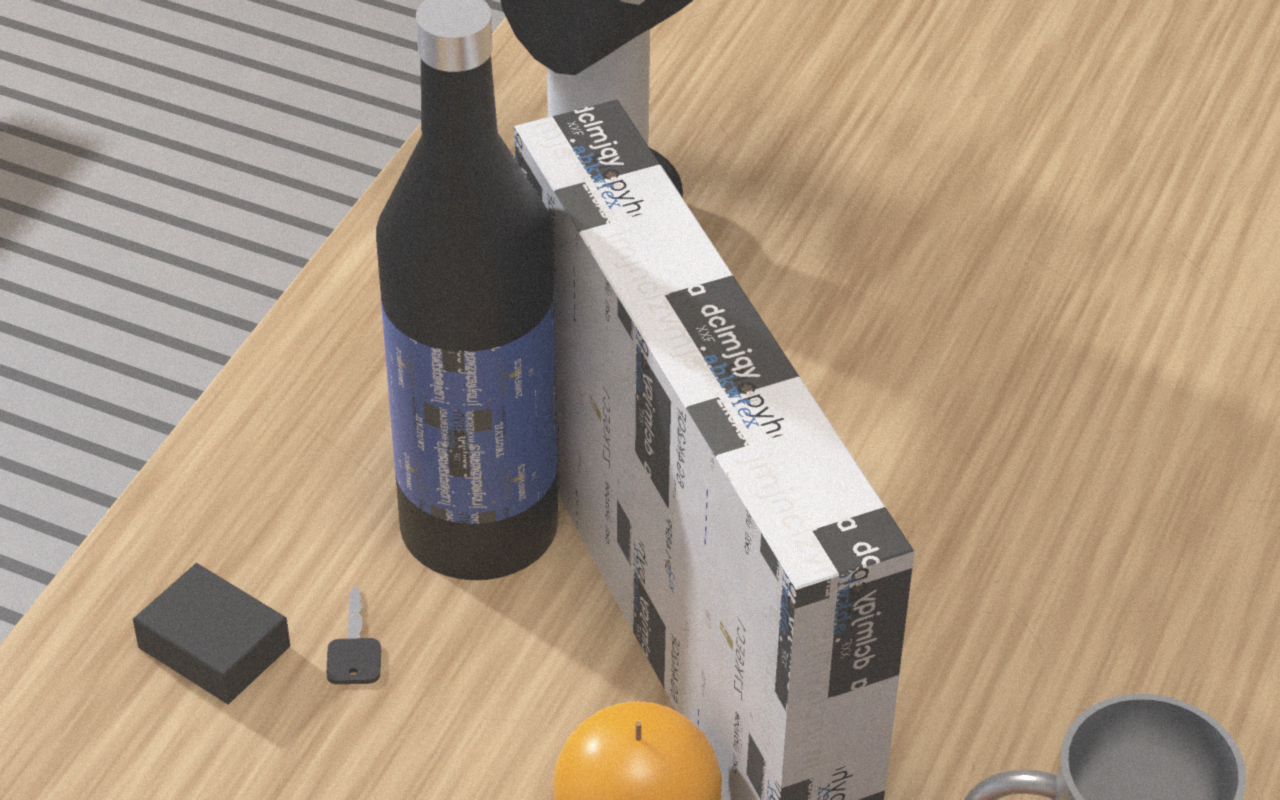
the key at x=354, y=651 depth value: 1.2 metres
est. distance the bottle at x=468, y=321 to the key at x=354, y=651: 0.2 metres
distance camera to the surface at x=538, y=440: 1.2 metres
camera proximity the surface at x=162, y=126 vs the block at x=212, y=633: the block at x=212, y=633
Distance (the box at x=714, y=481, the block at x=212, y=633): 0.3 metres
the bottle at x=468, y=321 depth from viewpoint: 1.1 metres
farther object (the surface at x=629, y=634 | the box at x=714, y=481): the surface at x=629, y=634
